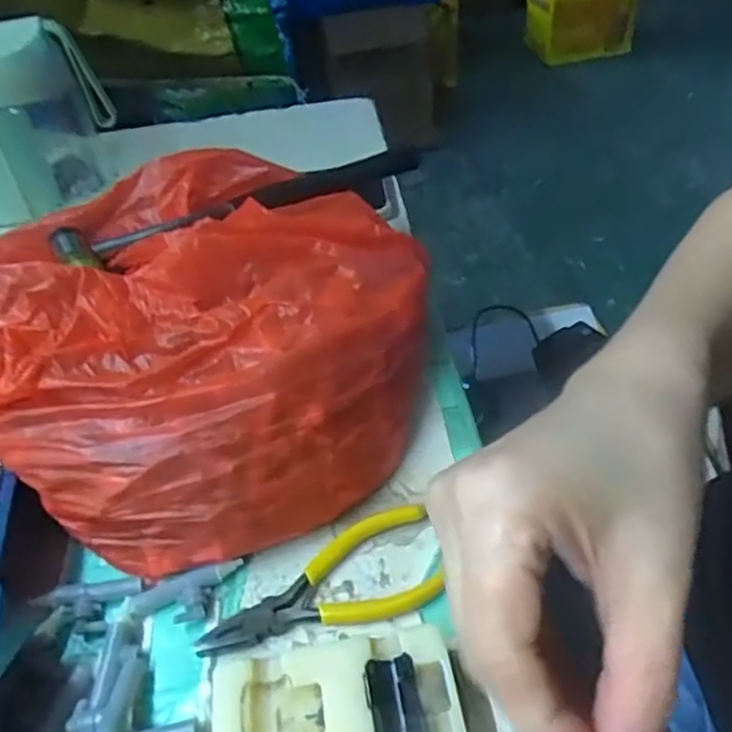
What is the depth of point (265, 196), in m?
0.417
